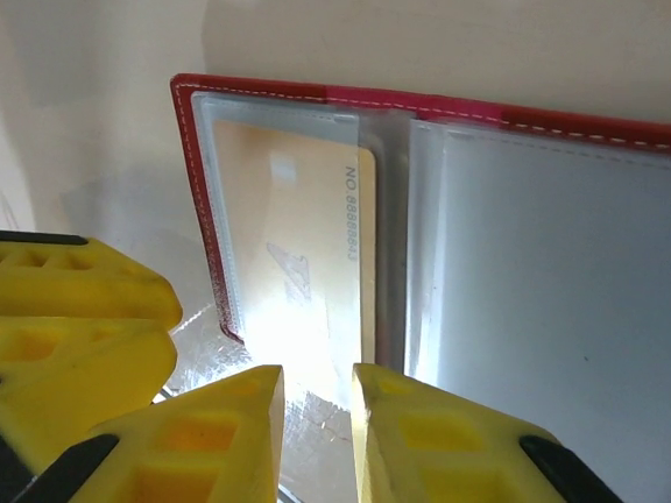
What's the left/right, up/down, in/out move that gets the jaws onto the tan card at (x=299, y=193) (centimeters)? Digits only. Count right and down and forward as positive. (-0.5, -2.7, 3.8)
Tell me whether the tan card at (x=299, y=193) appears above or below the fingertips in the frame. above
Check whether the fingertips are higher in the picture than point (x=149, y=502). yes
